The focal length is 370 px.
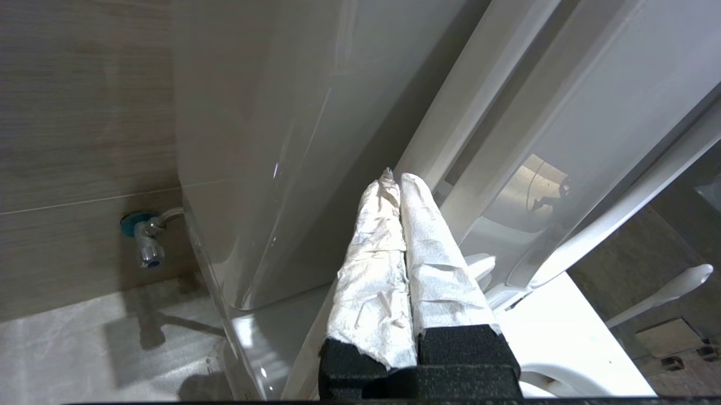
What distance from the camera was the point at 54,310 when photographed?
0.613 meters

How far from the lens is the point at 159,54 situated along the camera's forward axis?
0.370 meters

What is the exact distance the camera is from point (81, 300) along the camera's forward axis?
0.609m

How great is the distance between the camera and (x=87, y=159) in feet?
1.374

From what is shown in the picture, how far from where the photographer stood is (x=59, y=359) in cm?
58.4

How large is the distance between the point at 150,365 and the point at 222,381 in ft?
0.402

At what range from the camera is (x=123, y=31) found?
0.338 meters

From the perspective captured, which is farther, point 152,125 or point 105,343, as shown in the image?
point 105,343

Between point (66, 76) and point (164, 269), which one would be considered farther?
point (164, 269)

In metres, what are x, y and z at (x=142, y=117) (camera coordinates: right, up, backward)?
(-0.247, 0.107, -0.412)

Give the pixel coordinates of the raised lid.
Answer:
[569,112]

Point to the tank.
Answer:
(254, 140)

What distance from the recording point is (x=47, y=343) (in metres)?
0.589

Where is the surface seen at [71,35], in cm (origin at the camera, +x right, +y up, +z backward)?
(-26.4, 16.1, -33.1)

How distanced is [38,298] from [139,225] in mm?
219

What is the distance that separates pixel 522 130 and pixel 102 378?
28.80 inches

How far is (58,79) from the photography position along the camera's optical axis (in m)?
0.350

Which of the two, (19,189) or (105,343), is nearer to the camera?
(19,189)

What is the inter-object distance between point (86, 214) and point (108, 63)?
0.218 meters
